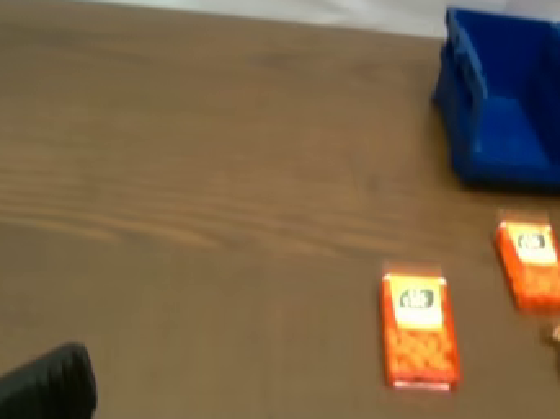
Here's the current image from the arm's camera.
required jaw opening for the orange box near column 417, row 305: 1.5 in
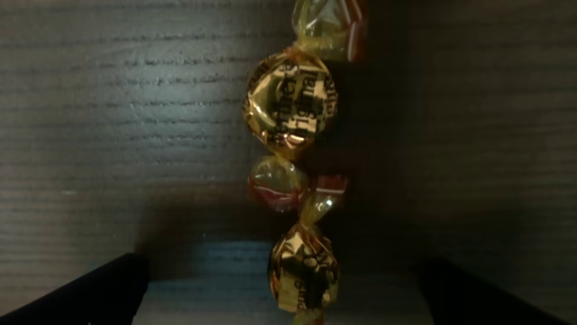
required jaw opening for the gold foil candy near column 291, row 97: 0.8 in
